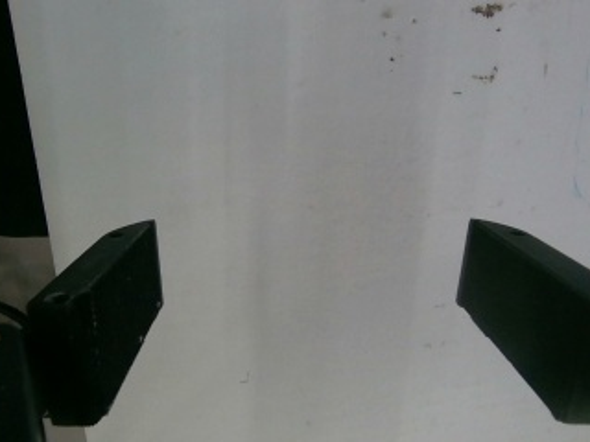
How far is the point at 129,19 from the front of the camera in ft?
0.621

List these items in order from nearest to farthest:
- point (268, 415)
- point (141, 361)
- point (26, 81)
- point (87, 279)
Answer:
point (87, 279) < point (26, 81) < point (141, 361) < point (268, 415)

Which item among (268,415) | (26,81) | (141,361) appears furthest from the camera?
(268,415)

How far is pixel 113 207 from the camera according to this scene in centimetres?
21.1

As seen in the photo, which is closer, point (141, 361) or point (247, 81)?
point (247, 81)

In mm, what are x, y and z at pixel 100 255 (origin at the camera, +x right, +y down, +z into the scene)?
(-39, 7, 79)

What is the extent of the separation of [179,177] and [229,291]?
71mm

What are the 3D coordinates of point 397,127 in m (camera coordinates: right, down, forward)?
(0.055, -0.051, 0.221)

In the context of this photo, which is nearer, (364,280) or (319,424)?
(364,280)

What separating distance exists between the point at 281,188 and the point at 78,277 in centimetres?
15.6

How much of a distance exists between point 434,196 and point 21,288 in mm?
981

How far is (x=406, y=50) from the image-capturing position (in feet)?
0.693

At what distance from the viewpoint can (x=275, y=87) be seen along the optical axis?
0.677ft

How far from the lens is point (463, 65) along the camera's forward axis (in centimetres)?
21.7

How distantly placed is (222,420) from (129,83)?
207mm

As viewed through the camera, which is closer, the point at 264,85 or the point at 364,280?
the point at 264,85

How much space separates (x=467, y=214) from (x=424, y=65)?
0.290ft

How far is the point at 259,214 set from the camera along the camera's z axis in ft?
0.728

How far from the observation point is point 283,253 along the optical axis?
0.229m

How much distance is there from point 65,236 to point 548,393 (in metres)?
0.220

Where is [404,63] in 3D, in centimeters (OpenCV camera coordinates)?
(5.7, -8.3, 21.3)

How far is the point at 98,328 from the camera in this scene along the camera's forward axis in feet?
0.223

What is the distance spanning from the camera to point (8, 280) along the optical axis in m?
0.880
